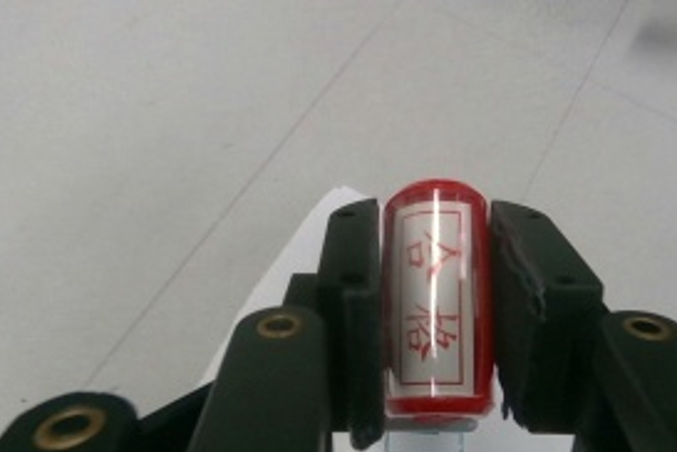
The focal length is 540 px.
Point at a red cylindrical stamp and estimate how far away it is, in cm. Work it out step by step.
Location: (435, 242)
Edge pixels: (433, 179), (440, 418)
Apparent size = √((440 − 433)² + (418 − 179)²) = 239 px
Actual size ≈ 4.7 cm
Distance = focal length × actual size / apparent size = 540 × 4.7 / 239 = 10.6 cm
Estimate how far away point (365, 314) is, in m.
0.085
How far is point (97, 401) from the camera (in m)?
0.066
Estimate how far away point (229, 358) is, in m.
0.072
